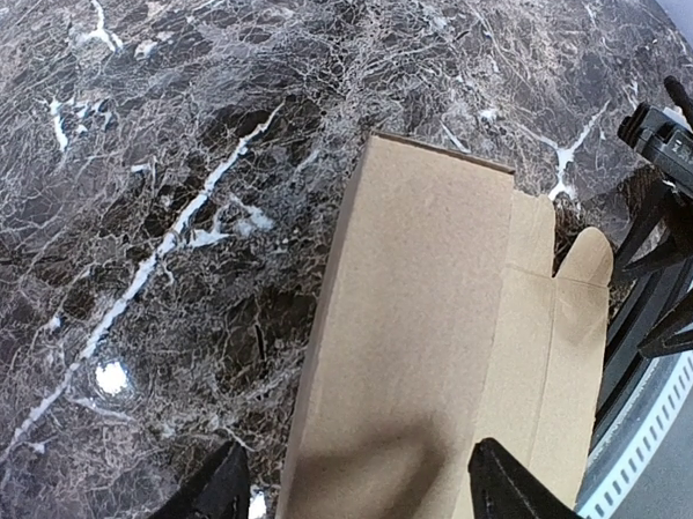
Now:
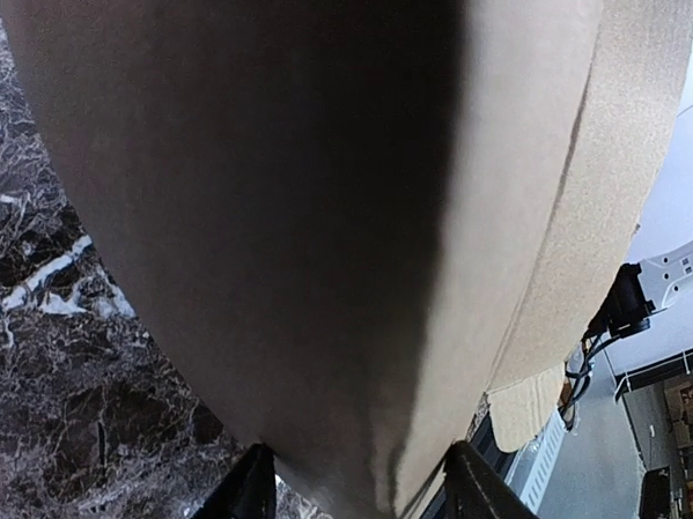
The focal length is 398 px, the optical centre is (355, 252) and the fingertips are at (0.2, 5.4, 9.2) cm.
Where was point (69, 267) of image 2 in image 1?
[206, 203]
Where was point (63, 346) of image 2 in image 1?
[215, 269]
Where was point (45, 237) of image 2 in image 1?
[179, 186]
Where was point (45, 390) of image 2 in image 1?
[207, 309]
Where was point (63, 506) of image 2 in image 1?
[233, 399]
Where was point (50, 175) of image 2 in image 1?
[167, 133]
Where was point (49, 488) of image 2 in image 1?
[221, 387]
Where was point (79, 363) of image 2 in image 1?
[231, 280]
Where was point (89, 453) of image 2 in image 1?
[251, 352]
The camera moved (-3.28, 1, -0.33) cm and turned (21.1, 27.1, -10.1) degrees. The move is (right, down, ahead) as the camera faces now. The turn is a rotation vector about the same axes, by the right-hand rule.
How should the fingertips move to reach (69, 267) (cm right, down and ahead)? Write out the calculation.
Match in image 1: (206, 203)
Lens distortion: too large to triangulate
Depth ≈ 14.2 cm
Right of the camera ≈ -12.4 cm
Down from the camera ≈ 0.6 cm
Offset = (right, down, depth) − fingertips = (-12.4, 0.6, 14.2) − (0.2, 5.4, 9.2) = (-12.6, -4.8, 5.0) cm
Between the fingers? no
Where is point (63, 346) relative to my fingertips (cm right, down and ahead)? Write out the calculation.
Match in image 1: (215, 269)
Lens distortion: too large to triangulate
Depth ≈ 12.8 cm
Right of the camera ≈ -11.9 cm
Down from the camera ≈ 3.8 cm
Offset = (right, down, depth) − fingertips = (-11.9, 3.8, 12.8) − (0.2, 5.4, 9.2) = (-12.1, -1.6, 3.6) cm
Between the fingers? no
